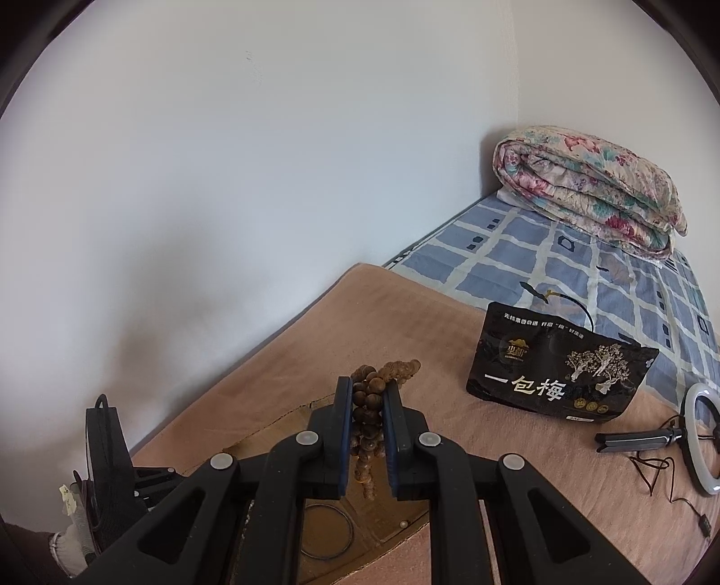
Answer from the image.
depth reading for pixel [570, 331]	229 millimetres.
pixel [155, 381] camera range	325 millimetres.
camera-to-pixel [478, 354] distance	295 millimetres.
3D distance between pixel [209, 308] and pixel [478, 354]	365 millimetres.
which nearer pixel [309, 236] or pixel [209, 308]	Pixel [209, 308].
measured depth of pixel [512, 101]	809 millimetres.
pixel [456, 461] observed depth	65 millimetres.
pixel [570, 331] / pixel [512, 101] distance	1189 millimetres.
